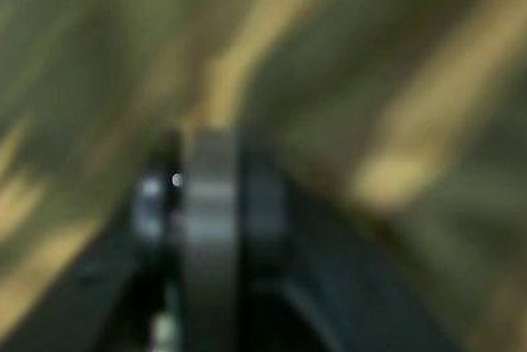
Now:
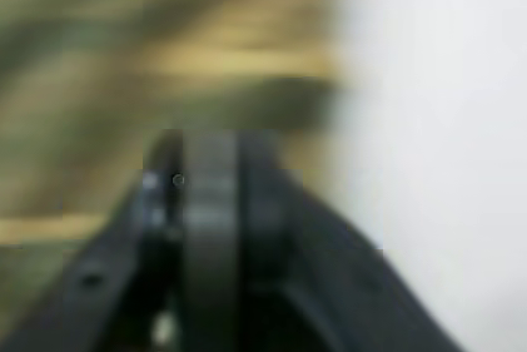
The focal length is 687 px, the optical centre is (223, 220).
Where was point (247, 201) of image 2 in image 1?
on the gripper
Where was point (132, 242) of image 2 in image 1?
on the gripper
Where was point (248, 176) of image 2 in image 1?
on the gripper
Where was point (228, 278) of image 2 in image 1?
on the gripper
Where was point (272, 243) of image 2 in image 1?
on the gripper
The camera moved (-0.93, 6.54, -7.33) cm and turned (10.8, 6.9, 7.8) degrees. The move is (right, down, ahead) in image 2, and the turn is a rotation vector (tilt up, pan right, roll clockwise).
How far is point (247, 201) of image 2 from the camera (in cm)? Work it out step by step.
Same point in image 1: it moves with the camera, so can't triangulate
Estimated depth ≈ 9.5 cm
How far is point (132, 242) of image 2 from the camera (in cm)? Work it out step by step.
Same point in image 1: it moves with the camera, so can't triangulate
Estimated depth ≈ 9.2 cm
